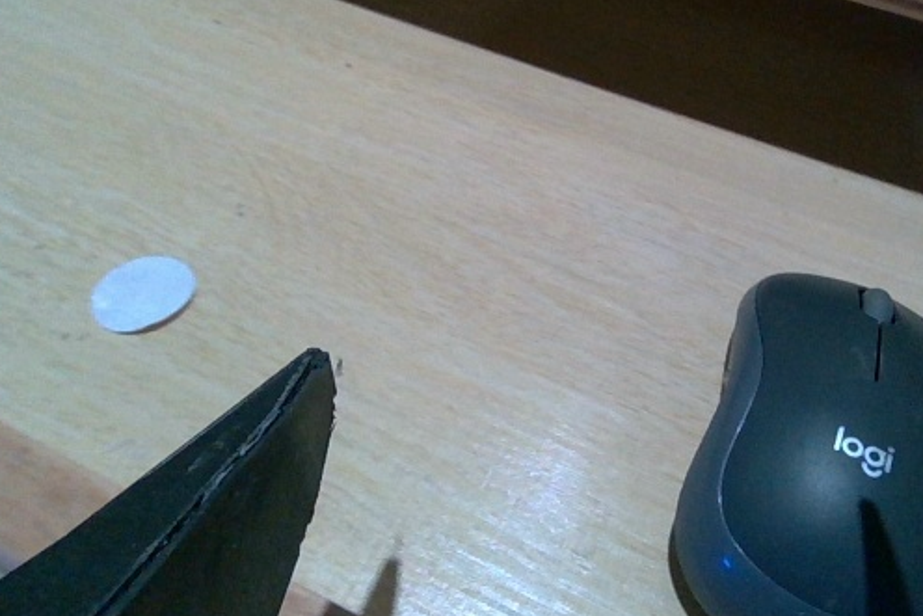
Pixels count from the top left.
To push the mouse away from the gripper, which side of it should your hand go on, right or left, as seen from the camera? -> Left
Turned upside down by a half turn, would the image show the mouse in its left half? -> Yes
